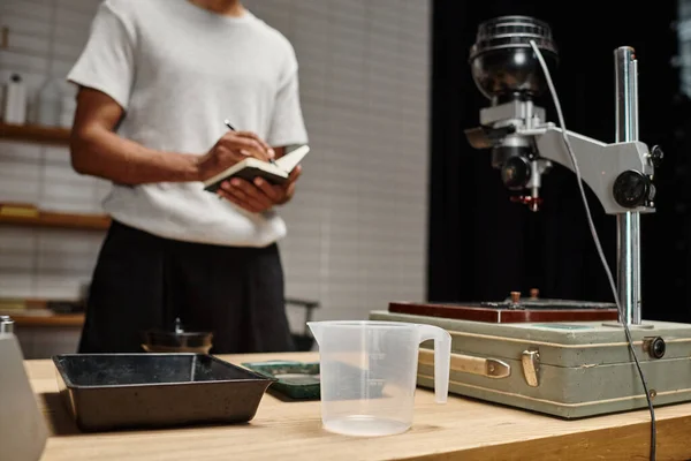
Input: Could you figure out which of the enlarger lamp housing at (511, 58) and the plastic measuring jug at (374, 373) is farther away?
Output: the enlarger lamp housing
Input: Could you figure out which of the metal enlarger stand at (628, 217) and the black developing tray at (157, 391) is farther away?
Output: the metal enlarger stand
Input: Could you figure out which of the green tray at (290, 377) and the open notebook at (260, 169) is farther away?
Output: the open notebook
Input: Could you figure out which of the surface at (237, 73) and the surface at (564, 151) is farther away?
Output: the surface at (237, 73)
